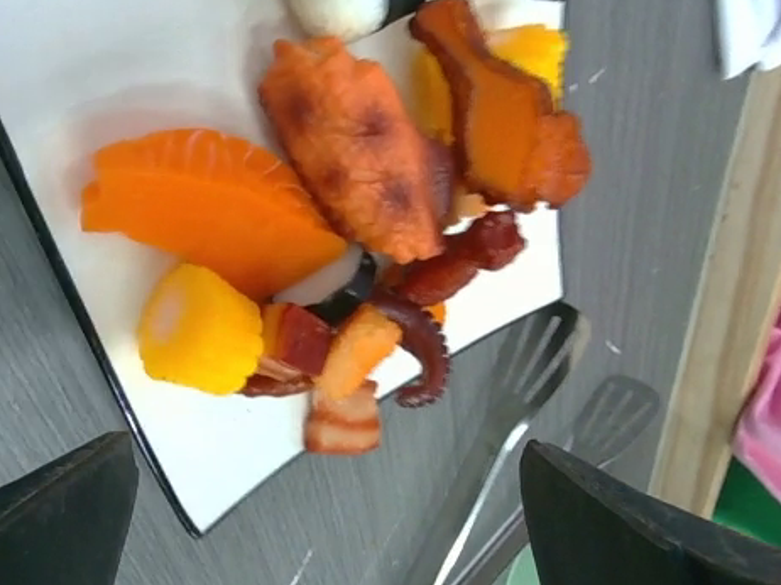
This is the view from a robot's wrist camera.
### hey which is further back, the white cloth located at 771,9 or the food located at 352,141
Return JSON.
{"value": "white cloth"}

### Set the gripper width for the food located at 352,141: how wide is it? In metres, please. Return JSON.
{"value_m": 0.04}

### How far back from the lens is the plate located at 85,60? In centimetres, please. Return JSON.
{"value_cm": 17}

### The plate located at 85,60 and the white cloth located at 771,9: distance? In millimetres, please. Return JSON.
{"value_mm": 363}

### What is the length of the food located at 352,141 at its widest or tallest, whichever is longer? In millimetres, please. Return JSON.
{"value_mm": 70}

